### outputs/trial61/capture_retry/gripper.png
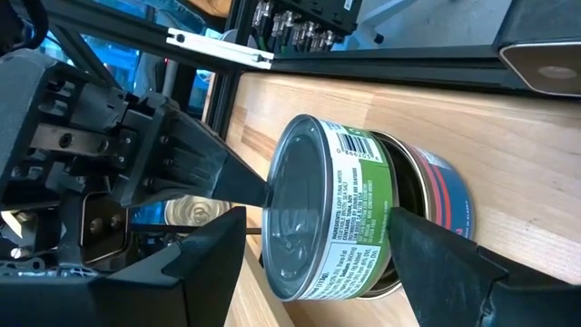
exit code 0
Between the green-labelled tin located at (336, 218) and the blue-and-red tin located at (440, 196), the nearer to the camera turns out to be the green-labelled tin.
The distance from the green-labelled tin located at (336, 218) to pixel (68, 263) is 0.163 meters.
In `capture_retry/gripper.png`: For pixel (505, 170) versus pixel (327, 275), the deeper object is pixel (505, 170).
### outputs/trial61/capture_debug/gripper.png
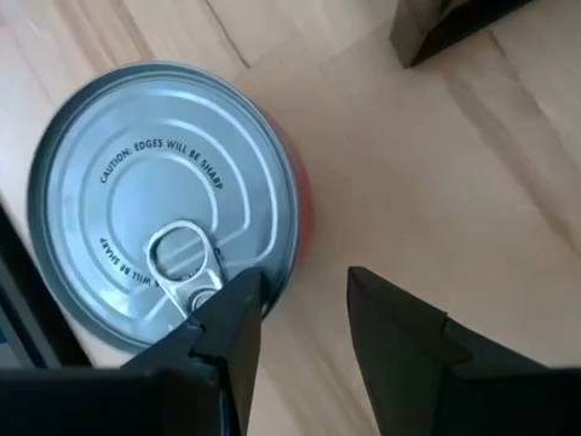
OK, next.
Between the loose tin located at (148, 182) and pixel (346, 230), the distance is 0.069 meters.
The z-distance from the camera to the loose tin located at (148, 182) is 0.103 meters.
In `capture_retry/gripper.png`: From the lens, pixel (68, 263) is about 0.169 meters away.
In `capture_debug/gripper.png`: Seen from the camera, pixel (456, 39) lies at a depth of 0.122 meters.
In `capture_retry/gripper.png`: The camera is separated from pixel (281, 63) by 0.352 meters.
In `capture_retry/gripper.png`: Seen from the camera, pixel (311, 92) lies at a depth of 0.293 meters.
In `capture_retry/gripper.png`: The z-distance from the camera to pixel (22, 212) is 0.154 meters.
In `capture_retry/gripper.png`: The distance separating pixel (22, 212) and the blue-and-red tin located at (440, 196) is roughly 0.212 meters.
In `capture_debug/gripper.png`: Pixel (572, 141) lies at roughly 0.120 meters from the camera.
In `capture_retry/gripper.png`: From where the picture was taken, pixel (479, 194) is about 0.150 meters away.
